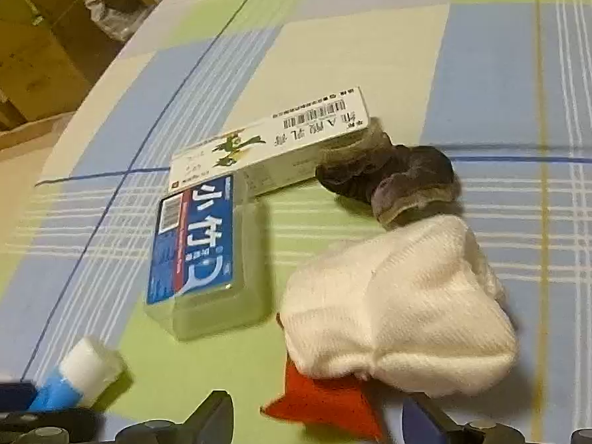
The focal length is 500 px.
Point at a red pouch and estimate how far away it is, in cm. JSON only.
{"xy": [328, 409], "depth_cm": 18.0}
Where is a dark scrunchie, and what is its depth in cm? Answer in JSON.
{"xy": [388, 186], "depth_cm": 22.3}
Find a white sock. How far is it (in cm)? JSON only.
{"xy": [405, 316], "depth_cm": 16.0}
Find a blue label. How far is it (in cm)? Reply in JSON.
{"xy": [205, 262], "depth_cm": 23.4}
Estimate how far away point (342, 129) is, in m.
0.257
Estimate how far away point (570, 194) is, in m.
0.223
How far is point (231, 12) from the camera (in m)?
0.436
